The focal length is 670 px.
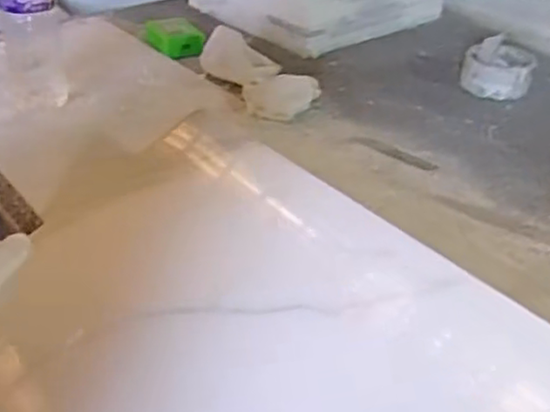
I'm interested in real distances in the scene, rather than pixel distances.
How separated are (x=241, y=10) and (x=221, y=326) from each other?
0.685 metres

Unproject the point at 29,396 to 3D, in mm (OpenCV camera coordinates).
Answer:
(-181, 141, 486)

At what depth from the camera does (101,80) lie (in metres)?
0.873

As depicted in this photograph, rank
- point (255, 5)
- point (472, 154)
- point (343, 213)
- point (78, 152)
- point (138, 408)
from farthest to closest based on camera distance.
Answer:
point (255, 5), point (472, 154), point (78, 152), point (343, 213), point (138, 408)

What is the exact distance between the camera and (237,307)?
1.600 feet

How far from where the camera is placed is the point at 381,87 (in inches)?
35.30

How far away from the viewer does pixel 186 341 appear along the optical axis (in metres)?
0.487

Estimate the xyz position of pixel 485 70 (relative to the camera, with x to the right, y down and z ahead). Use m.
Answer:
(0.266, -0.174, 0.885)

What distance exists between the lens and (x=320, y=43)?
3.182 ft

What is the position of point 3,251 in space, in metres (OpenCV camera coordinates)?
(-0.231, 0.039, 0.555)

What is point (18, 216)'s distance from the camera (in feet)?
2.069

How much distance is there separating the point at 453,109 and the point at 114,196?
1.494 feet

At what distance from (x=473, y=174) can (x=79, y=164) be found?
16.20 inches

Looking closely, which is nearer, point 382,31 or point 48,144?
point 48,144

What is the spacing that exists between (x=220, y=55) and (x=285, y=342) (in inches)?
20.70

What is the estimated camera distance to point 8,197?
650 millimetres

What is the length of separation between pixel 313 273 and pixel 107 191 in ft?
0.767

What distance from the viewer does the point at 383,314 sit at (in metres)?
0.456

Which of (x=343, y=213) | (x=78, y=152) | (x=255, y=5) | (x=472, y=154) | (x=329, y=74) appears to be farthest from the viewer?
(x=255, y=5)

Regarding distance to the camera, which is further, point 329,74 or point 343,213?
point 329,74

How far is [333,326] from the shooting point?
462 mm

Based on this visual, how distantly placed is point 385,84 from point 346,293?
50.0cm

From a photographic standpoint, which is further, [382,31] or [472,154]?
[382,31]
